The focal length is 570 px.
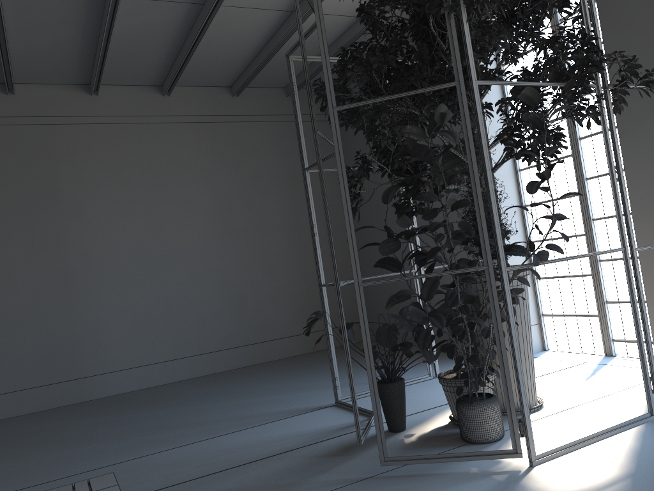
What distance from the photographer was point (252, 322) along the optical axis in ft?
28.4

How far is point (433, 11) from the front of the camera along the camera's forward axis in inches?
133

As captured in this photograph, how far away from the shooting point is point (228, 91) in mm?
8877

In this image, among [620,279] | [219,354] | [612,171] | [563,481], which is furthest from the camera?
[219,354]

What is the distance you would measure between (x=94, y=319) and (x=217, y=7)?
14.4 ft

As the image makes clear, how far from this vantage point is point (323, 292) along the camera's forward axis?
5.45 metres

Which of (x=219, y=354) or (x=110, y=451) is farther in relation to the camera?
(x=219, y=354)

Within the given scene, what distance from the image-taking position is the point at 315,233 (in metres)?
5.47

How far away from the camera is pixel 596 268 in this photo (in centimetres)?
577

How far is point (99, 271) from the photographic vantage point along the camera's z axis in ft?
25.6

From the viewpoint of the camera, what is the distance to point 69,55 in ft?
22.8

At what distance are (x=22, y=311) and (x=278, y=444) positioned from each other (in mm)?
4669

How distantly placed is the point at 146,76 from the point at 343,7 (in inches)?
120

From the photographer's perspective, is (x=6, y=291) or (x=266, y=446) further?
(x=6, y=291)

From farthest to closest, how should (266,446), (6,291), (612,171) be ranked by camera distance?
(6,291) → (266,446) → (612,171)

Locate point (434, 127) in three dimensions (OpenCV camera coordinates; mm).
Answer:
(598, -654, 3146)

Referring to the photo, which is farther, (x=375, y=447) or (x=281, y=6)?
(x=281, y=6)

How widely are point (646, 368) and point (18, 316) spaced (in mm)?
7054

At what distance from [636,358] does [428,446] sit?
9.36 feet

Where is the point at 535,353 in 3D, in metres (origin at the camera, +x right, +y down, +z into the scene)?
(2.37, 1.22, 6.44)

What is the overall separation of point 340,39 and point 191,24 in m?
2.00

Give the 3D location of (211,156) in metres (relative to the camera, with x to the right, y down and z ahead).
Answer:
(-1.77, -1.35, 8.64)

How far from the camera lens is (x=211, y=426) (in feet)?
17.2
